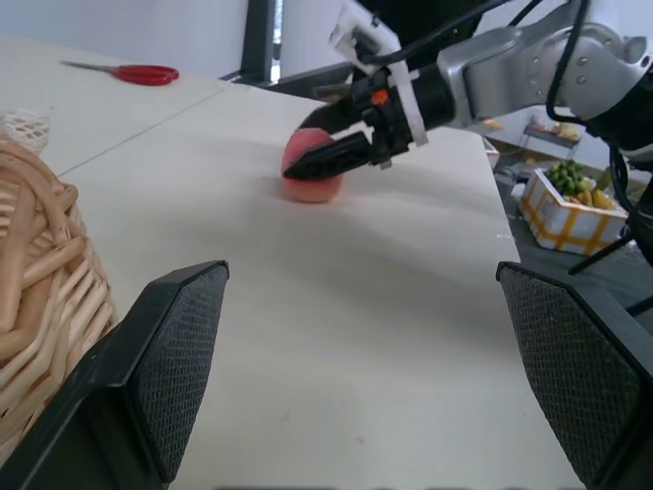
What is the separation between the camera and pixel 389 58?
0.279 m

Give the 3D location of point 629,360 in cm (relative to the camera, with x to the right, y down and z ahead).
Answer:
(4.6, 1.7, 6.0)

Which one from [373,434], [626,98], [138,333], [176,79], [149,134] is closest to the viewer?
[138,333]

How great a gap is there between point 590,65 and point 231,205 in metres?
0.274

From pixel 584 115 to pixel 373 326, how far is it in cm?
21.3

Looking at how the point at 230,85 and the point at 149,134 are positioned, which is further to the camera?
the point at 230,85

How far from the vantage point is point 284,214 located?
1.097 ft

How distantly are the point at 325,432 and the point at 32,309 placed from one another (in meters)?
0.127

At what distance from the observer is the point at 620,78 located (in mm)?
258

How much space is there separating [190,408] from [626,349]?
0.075 metres

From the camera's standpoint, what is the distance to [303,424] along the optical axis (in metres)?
0.184

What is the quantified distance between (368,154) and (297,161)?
2.33 inches

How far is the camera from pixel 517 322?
92 mm

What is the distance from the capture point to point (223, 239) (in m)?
0.293

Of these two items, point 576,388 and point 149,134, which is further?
point 149,134

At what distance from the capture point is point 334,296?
0.258 metres

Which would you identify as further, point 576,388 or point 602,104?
point 602,104

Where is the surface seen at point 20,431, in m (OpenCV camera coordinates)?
(-0.077, 0.047, 0.101)

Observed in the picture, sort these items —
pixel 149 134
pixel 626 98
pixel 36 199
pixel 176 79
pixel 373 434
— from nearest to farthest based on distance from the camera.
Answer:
pixel 36 199 < pixel 373 434 < pixel 626 98 < pixel 149 134 < pixel 176 79

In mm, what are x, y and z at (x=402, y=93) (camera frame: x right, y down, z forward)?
(55, -109, 288)

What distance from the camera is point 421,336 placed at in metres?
0.239

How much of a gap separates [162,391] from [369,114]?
0.896 feet

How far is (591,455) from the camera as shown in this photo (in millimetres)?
66
